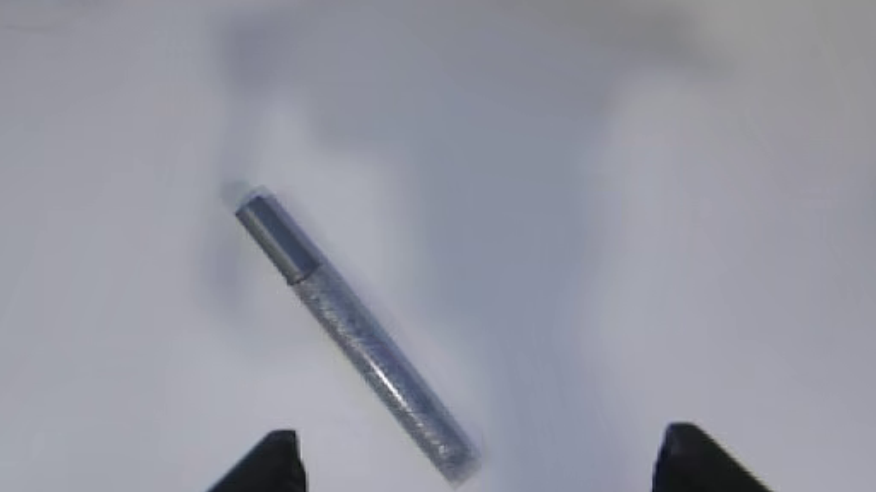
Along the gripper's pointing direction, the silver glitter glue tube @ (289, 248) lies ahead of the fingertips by 17.6 cm.
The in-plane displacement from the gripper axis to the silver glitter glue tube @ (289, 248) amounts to 6.3 cm left and 4.0 cm down.
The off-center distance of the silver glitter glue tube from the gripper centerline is 6.3 cm left.
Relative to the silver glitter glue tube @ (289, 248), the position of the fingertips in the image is lower.
